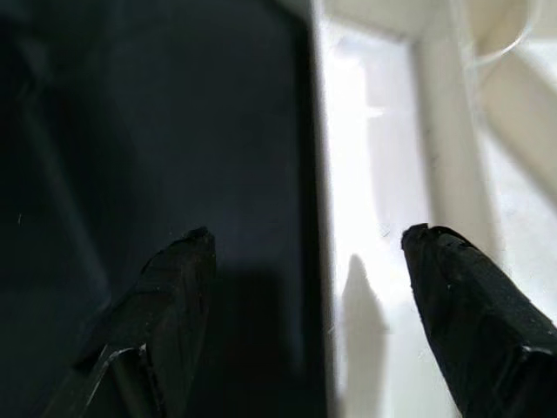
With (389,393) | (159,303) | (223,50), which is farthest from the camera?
(223,50)

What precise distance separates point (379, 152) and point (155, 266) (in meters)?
0.131

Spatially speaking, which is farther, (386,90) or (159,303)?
(386,90)

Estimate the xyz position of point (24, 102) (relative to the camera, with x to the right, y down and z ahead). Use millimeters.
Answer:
(-130, -53, 178)

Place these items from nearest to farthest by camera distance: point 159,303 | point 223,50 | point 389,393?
point 159,303, point 389,393, point 223,50

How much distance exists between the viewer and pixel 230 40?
0.616ft

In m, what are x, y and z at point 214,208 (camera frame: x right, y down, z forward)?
(-0.029, 0.002, 0.160)

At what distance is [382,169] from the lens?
0.568 ft

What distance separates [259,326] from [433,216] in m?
0.097

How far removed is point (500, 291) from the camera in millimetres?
68

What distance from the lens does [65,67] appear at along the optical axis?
0.184 m

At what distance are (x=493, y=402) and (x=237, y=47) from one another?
0.184 meters

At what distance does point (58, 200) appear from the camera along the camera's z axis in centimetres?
16.3

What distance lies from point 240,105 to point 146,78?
5.1 centimetres

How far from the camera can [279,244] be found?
0.156 metres

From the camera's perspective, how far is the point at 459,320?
0.073 metres

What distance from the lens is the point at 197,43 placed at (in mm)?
187

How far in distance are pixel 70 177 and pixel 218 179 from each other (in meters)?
0.071

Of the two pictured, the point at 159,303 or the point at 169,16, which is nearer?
the point at 159,303

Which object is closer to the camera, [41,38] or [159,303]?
[159,303]

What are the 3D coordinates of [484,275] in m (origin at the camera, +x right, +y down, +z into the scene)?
(0.043, 0.015, 0.072)

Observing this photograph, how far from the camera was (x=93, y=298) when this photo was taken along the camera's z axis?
14.9cm
